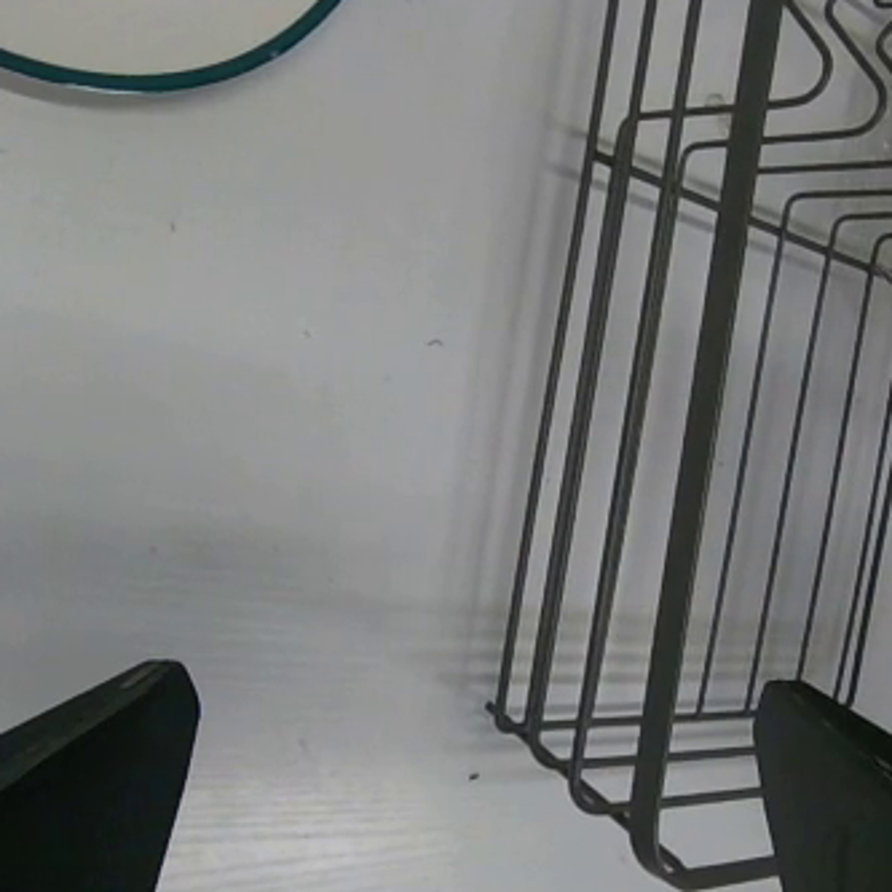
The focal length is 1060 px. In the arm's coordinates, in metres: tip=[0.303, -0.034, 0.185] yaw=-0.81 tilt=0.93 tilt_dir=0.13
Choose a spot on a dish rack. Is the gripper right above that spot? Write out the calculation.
Dish rack: at (807, 472)
Spot straight below the gripper: (94, 547)
Error right in the picture ≈ 0.308 m
Error up in the picture ≈ 0.006 m
Picture right, in the arm's axes = (cos(yaw), sin(yaw)) = (cos(-0.81), sin(-0.81)) = (0.689, -0.724)
Picture up, in the arm's axes = (-sin(yaw), cos(yaw)) = (0.724, 0.689)
Move = error right × picture right + error up × picture up = 0.308 × (0.689, -0.724) + 0.006 × (0.724, 0.689) = (0.217, -0.219) m
Target = tip + move = (0.303, -0.034) + (0.217, -0.219) = (0.520, -0.253) m
Distance to move = √(0.217² + (-0.219)²) = 0.308 m
Lined up (within 0.02 m)? 0.308 ≥ 0.02, so no
